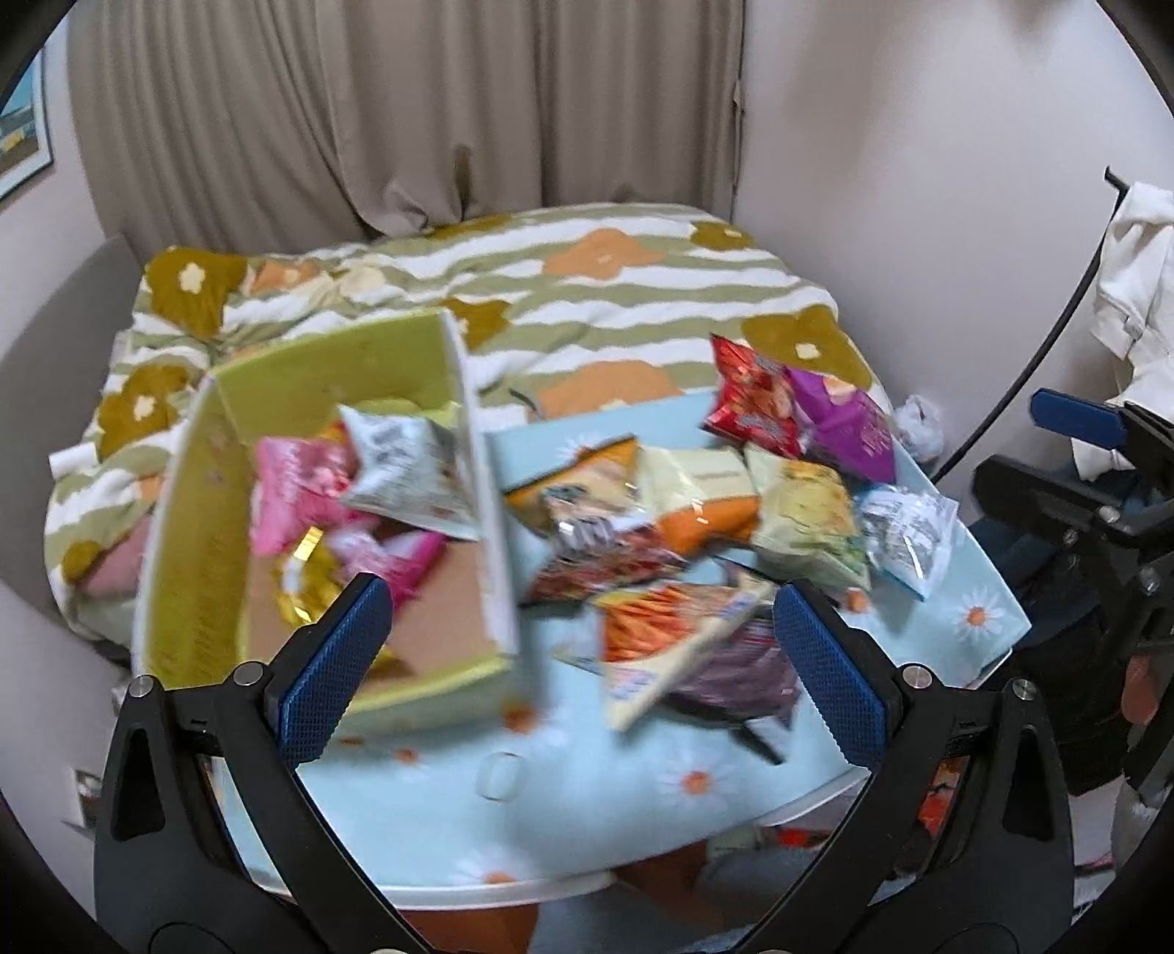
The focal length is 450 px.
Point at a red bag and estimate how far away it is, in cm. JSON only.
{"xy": [756, 401], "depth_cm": 40.7}
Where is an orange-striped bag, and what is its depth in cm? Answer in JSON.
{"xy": [661, 632], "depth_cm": 24.4}
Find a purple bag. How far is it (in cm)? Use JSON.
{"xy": [844, 426], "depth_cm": 36.4}
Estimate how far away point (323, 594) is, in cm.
26.9
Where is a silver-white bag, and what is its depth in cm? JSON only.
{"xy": [412, 470], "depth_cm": 32.6}
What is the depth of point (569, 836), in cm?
22.3
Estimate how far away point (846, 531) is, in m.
0.30
